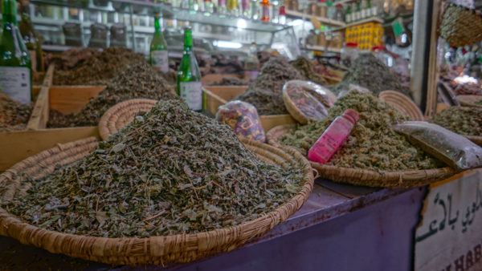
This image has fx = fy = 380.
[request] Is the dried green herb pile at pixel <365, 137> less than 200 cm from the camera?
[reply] yes
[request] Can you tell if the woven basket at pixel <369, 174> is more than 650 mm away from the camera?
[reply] yes
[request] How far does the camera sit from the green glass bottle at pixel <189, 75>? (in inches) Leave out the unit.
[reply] 54.9
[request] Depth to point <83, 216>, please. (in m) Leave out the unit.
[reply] 0.628
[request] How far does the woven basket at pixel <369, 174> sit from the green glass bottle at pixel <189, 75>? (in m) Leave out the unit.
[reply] 0.777
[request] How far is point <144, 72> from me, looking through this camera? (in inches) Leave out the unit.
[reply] 47.6
